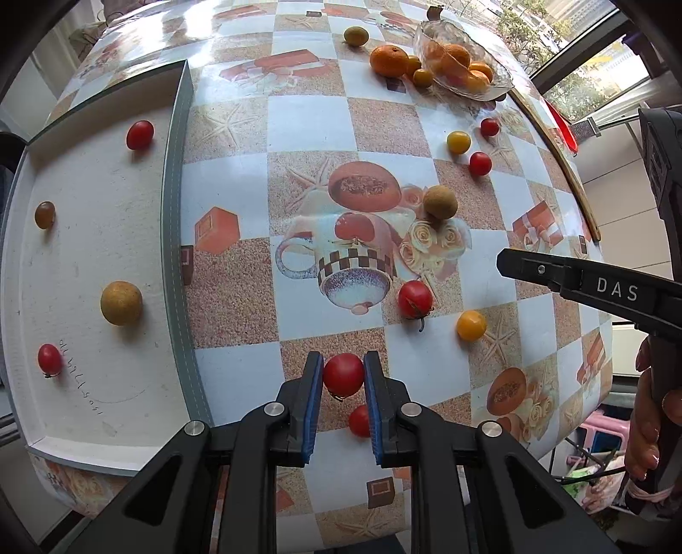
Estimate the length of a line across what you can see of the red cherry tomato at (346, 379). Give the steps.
True size ≈ 1.9 cm
Opposite edges: (334, 355), (353, 394)
Apparent size = √((353 - 334)² + (394 - 355)²) = 43 px
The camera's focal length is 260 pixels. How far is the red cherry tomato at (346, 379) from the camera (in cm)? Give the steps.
Distance from the camera = focal length × true size / apparent size = 260 × 1.9 / 43 = 11.5 cm
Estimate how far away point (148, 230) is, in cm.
13.4
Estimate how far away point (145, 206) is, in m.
0.134
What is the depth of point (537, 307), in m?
0.203
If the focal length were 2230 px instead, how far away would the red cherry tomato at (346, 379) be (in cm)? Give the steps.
Distance from the camera = focal length × true size / apparent size = 2230 × 1.9 / 43 = 98.5 cm
